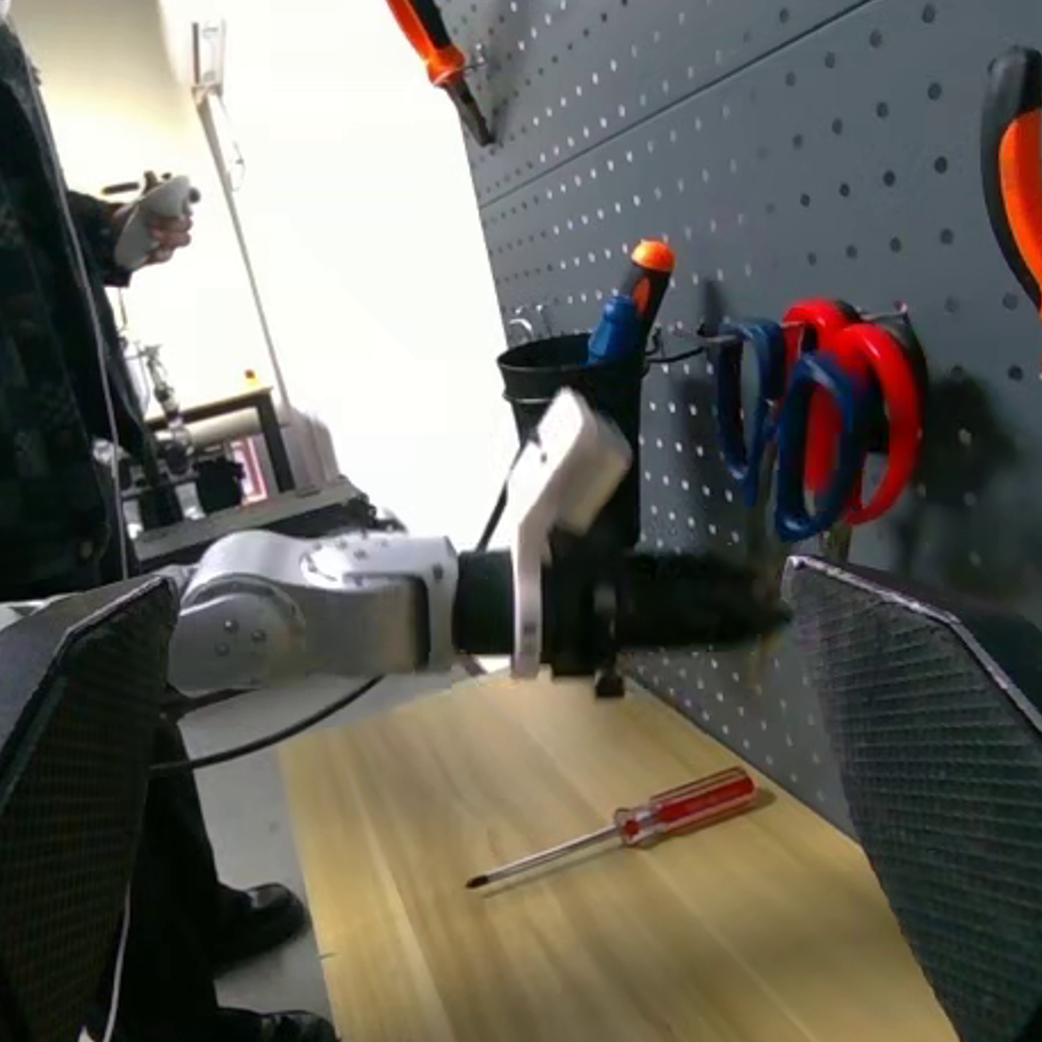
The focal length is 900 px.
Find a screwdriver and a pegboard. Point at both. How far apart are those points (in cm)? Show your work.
Screwdriver: pixel (676, 810), depth ≈ 52.6 cm
Pegboard: pixel (783, 133), depth ≈ 36.5 cm
Gap across the image ≈ 32.6 cm
Depth gap = 52.6 − 36.5 = 16.1 cm
Straight-line distance = √(gap across the image² + depth gap²) = √(32.6² + 16.1²) = 36.4 cm
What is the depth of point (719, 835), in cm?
50.8
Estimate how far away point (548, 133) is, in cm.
57.5
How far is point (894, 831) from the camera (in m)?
0.084
